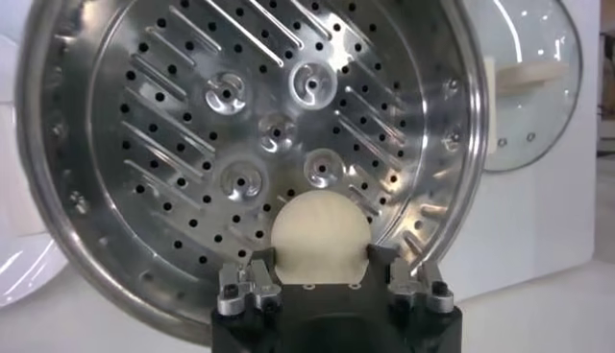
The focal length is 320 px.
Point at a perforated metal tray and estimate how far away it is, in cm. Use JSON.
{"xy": [206, 106], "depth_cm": 25.2}
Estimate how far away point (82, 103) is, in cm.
22.1
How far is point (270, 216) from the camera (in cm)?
27.7
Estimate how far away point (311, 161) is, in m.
0.277
